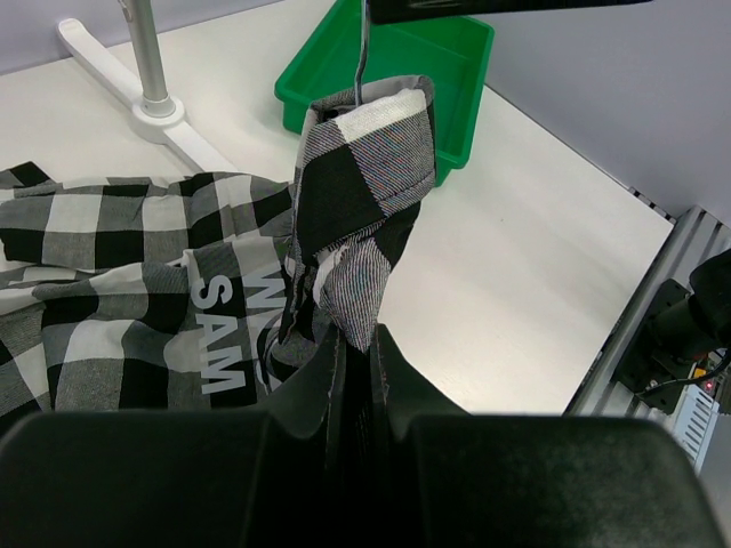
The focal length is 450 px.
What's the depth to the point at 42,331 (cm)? Roughly 36.0 cm
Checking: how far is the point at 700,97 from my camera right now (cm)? Roughly 63.4 cm
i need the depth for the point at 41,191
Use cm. Roughly 41.7 cm
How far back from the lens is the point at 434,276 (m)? Roughly 0.506 m
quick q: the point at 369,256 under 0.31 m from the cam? Yes
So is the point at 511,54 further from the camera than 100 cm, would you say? No
